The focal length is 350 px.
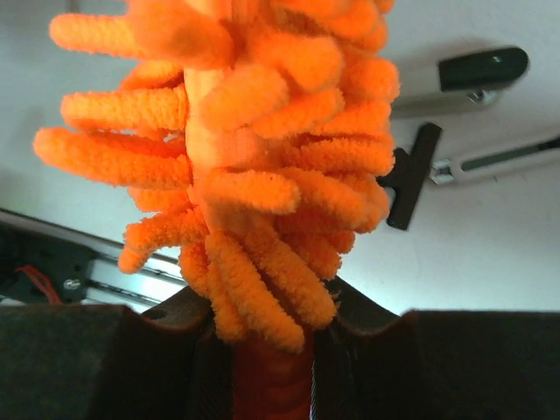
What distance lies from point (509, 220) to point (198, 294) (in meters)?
0.327

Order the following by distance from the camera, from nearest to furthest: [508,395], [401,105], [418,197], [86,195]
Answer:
[508,395] → [401,105] → [418,197] → [86,195]

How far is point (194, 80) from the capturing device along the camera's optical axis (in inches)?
2.78

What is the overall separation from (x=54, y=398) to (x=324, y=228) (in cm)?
5.9

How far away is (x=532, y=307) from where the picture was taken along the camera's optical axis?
12.42 inches

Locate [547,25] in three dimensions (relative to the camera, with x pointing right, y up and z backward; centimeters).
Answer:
(24.3, 17.0, -31.2)

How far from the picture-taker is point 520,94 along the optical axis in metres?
0.314

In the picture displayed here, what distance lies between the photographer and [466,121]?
31.9 cm

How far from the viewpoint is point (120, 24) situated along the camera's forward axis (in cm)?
6.5

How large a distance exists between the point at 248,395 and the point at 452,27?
36.1 centimetres

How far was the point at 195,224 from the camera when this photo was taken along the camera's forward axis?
0.083 meters

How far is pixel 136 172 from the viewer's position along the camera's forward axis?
0.072 m

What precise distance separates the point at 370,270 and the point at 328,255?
0.843ft

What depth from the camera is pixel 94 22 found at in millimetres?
65

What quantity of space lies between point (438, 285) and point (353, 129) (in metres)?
0.289

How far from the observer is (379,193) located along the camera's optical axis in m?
0.089

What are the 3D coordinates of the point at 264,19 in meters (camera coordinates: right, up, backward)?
(-0.003, 0.038, -0.067)

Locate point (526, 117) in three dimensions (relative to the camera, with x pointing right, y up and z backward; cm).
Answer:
(22.6, 8.8, -31.4)

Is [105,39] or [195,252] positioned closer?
[105,39]

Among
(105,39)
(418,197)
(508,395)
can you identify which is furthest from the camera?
(418,197)

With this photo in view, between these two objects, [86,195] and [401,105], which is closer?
[401,105]

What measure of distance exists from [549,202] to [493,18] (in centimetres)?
17.6
